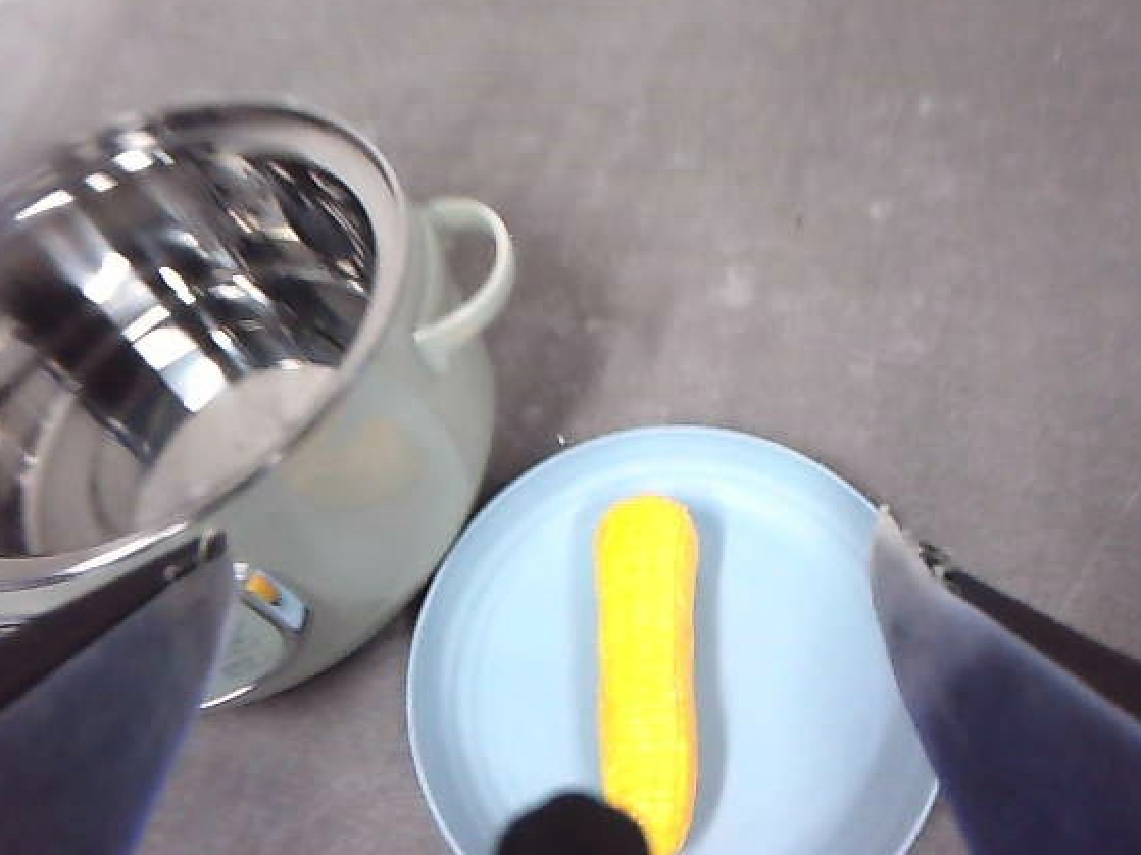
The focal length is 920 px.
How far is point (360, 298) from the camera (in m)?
0.436
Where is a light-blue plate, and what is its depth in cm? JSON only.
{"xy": [850, 743], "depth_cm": 9.9}
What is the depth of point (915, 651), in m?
0.098
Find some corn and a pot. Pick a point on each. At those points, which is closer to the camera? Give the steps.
Corn: at (646, 549), depth ~ 35.4 cm
Pot: at (205, 331), depth ~ 46.3 cm
Comparison: 35.4 < 46.3
Closer to the camera: corn
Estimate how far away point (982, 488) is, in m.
0.383
